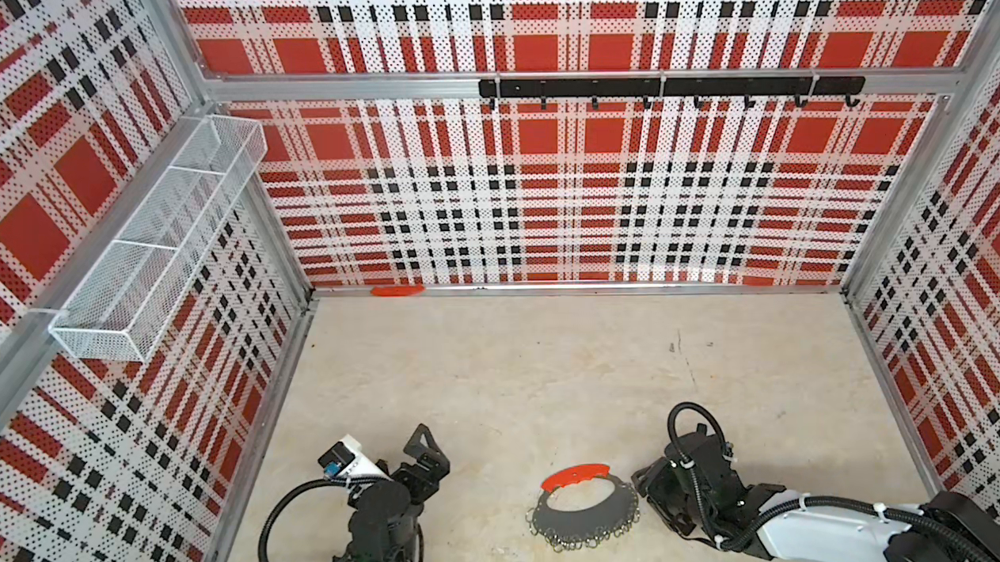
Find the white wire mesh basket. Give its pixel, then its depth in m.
(154, 258), 0.759 m
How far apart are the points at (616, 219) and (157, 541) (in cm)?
94.5
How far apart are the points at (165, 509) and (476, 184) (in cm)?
73.4
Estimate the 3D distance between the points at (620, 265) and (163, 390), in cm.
87.6
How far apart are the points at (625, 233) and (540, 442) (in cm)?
47.9
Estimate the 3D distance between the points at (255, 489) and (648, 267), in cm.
88.0
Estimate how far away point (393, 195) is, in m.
1.12
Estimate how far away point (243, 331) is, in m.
1.07
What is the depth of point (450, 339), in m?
1.16
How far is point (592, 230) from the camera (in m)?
1.21
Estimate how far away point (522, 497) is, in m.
0.94
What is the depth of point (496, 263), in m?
1.27
